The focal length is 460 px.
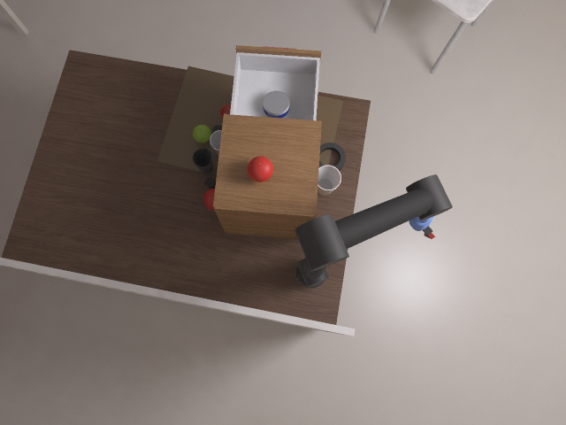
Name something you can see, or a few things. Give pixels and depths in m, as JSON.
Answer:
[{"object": "cup", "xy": [203, 160], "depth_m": 1.655}, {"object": "can", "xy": [276, 104], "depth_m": 1.425}]

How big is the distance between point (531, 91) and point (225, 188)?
6.533 feet

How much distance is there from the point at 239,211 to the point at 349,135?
64.8 centimetres

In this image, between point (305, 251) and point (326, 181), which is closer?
point (305, 251)

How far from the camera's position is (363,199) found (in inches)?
91.24

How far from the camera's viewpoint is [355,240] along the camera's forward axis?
90.7 cm

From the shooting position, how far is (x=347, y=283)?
2.217 metres

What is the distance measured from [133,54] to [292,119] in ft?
5.071

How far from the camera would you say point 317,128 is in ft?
4.345

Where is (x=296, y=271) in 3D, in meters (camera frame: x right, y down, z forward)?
(0.046, 0.200, 1.559)

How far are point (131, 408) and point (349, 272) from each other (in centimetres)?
119.7

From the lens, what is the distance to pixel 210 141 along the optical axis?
159.6 cm

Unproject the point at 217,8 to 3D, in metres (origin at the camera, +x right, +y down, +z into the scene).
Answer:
(-0.366, -1.149, 2.554)

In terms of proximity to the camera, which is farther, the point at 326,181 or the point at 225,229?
the point at 326,181

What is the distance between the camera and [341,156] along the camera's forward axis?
1667mm

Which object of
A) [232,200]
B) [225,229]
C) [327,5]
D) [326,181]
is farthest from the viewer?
[327,5]

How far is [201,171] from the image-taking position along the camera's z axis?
1637 millimetres

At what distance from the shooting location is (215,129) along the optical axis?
1.655m
